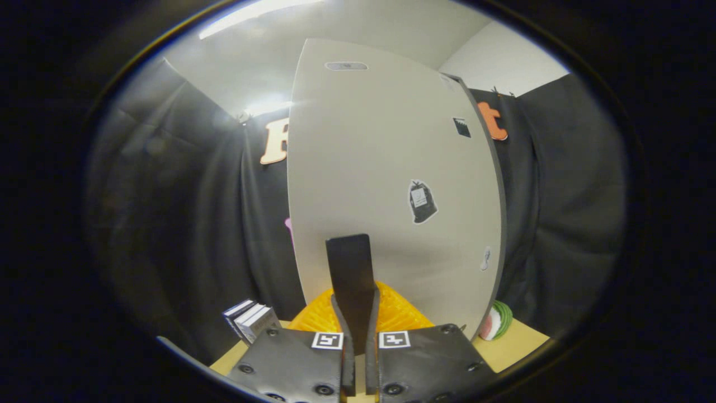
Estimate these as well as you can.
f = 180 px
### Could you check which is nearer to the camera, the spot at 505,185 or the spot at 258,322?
the spot at 258,322

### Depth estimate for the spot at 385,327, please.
~7.4 cm

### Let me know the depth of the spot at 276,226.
~70.8 cm

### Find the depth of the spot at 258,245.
~71.8 cm

